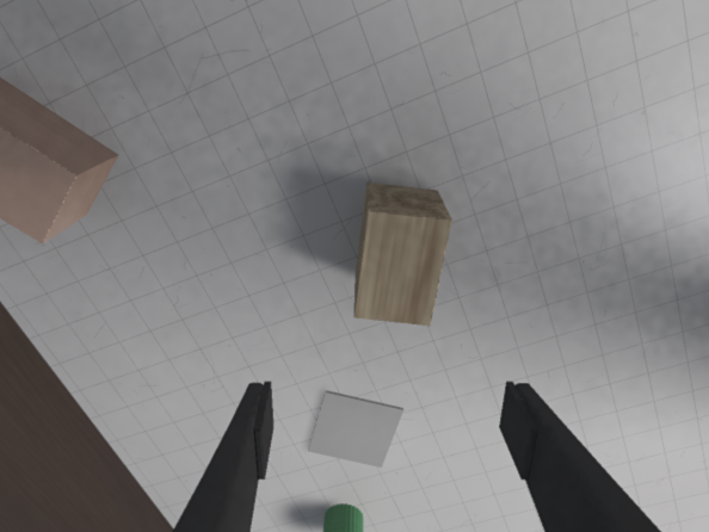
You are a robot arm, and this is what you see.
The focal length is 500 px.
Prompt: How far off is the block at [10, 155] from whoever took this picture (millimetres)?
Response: 202 millimetres

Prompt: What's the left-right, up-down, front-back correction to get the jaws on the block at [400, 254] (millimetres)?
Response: 13 millimetres right, 5 millimetres up, 88 millimetres forward

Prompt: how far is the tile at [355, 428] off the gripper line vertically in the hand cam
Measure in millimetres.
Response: 125 millimetres down

